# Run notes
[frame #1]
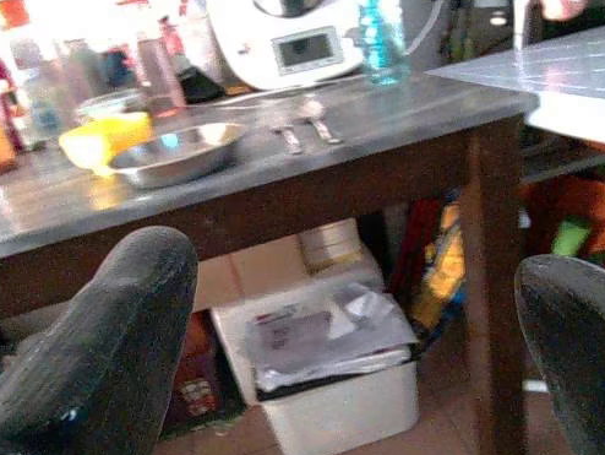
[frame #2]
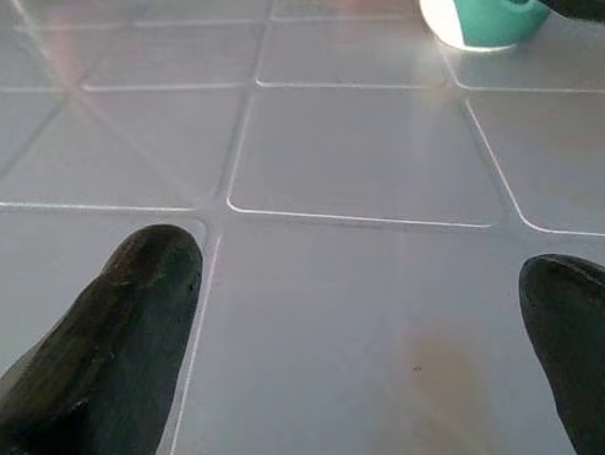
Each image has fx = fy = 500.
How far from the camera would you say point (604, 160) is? 7.7 in
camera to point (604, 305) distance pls 2.9 in
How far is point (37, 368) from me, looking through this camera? 2.4 in
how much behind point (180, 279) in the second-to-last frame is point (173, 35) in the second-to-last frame 37.5 in
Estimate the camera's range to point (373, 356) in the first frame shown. 36.9 in
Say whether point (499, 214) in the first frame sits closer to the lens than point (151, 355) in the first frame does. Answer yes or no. No
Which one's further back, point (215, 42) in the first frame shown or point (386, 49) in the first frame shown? Point (215, 42) in the first frame shown
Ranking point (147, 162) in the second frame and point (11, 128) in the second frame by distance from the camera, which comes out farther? Point (11, 128) in the second frame
